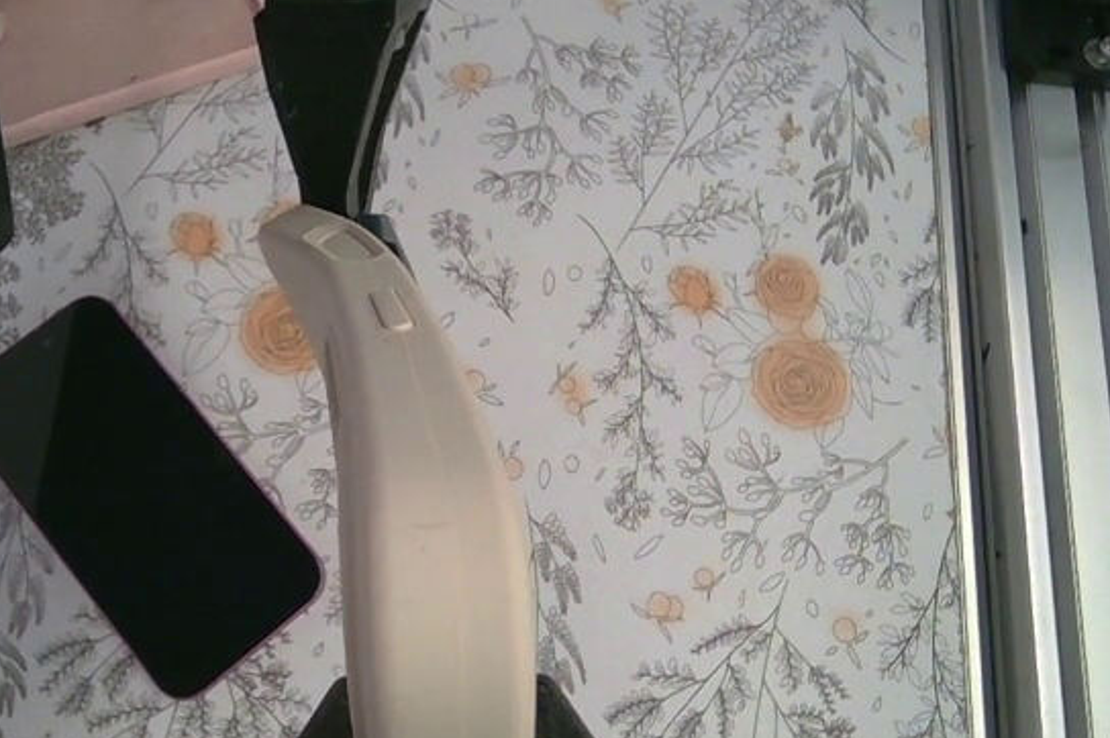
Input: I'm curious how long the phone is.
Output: 14.6 cm
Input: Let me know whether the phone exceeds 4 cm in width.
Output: yes
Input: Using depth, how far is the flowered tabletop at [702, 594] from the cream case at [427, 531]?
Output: 28.2 cm
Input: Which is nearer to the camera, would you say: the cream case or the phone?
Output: the cream case
